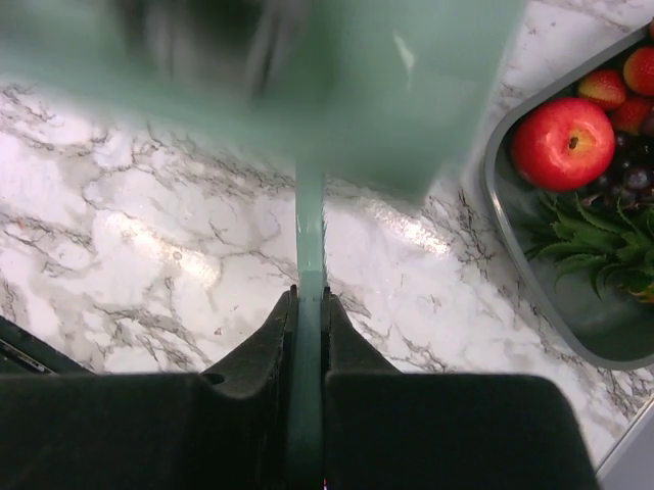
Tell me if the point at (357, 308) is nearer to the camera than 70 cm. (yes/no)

Yes

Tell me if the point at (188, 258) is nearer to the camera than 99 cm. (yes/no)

Yes

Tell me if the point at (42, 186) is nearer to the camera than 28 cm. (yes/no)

No

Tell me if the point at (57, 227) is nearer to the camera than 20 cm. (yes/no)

No

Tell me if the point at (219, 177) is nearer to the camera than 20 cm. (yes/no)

No

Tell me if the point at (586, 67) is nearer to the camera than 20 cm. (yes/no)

No

